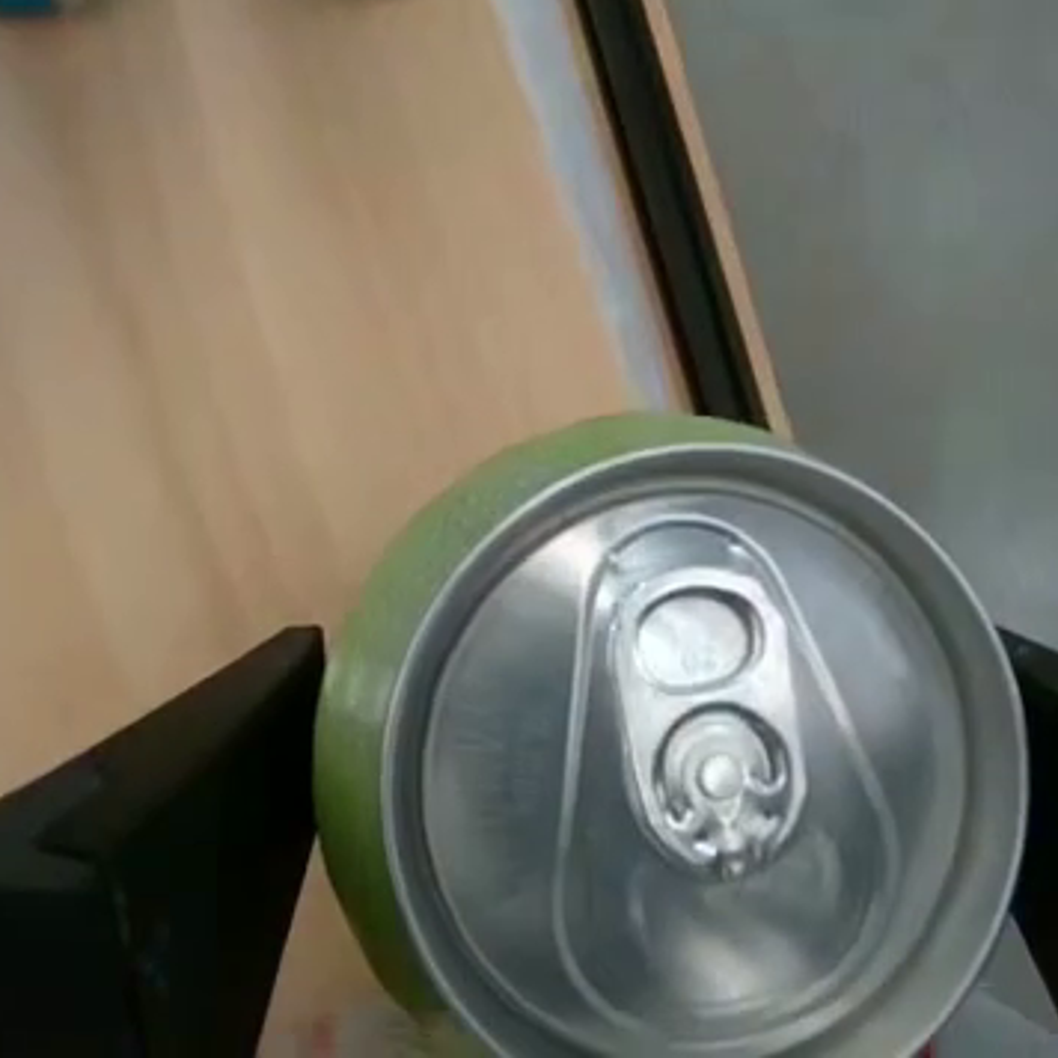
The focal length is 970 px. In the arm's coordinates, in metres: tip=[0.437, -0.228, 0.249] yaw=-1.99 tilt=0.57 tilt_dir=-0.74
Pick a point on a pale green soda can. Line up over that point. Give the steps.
Pale green soda can: pixel (685, 732)
Where the gripper would land: (642, 687)
Gap right in the image ≈ -0.006 m, after correcting for the viewing angle (in raw pixels, the point is right of the landing spot)
Gap up in the image ≈ -0.004 m
Image right, in the arm's axes = (cos(yaw), sin(yaw)) = (cos(-1.99), sin(-1.99)) = (-0.407, -0.913)
Image up, in the arm's axes = (-sin(yaw), cos(yaw)) = (0.913, -0.407)
Move = gap right × image right + gap up × image up = -0.006 × (-0.407, -0.913) + (-0.004) × (0.913, -0.407) = (-0.001, 0.007) m
Target = tip + move = (0.437, -0.228) + (-0.001, 0.007) = (0.436, -0.221) m
Distance to move = √((-0.001)² + 0.007²) = 0.007 m
Lined up before the move (within 0.02 m)? 0.007 < 0.02, so yes
